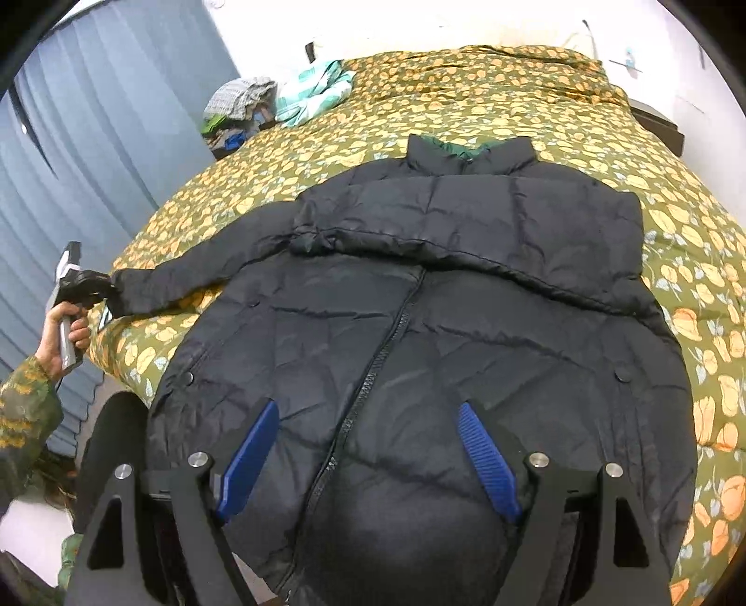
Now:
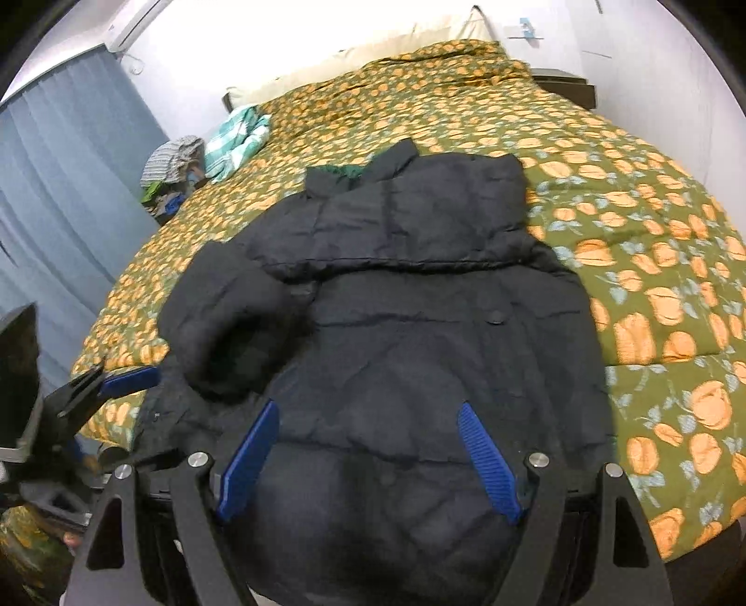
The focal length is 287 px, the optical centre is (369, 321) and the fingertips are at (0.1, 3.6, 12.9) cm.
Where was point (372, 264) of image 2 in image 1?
[502, 271]
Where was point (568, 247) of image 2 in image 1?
[669, 310]
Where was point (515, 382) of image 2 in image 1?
[635, 450]
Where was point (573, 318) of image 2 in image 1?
[681, 395]
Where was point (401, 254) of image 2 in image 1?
[532, 270]
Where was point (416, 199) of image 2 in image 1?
[546, 212]
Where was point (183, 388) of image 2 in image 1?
[226, 351]
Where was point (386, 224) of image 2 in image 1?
[517, 230]
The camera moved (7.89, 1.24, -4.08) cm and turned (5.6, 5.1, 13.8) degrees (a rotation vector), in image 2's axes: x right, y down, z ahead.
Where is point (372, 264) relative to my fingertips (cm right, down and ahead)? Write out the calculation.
Same point in image 1: (502, 271)
Lens distortion: too large to triangulate
Depth ≈ 28.1 cm
Right of the camera ≈ 0.4 cm
Down from the camera ≈ -5.7 cm
From the fingertips = (right, down, depth) − fingertips = (0.4, -5.7, 28.1) − (0.1, 3.6, 12.9) = (0.3, -9.3, 15.2) cm
Would the fingertips close on that exact spot? no
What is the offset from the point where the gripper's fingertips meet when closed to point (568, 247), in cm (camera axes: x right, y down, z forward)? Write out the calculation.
Same point in image 1: (669, 310)
Lens distortion: too large to triangulate
Depth ≈ 24.5 cm
Right of the camera ≈ 21.4 cm
Down from the camera ≈ -8.0 cm
From the fingertips = (right, down, depth) − fingertips = (21.4, -8.0, 24.5) − (0.1, 3.6, 12.9) = (21.3, -11.6, 11.6) cm
Would the fingertips close on that exact spot? no
